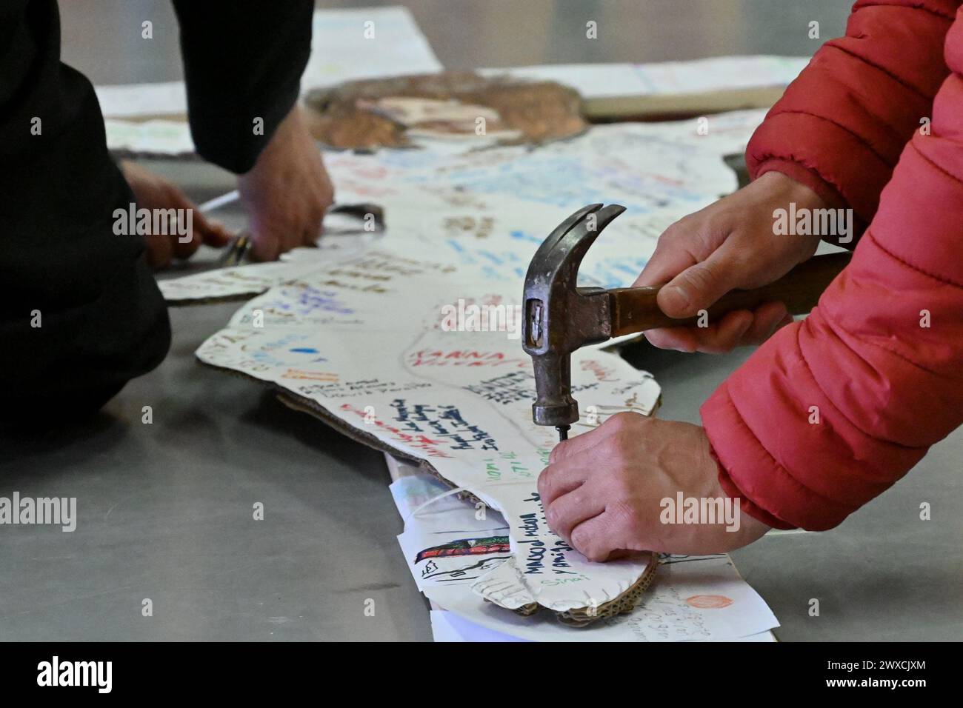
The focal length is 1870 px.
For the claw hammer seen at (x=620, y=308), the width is 13.4 centimeters.
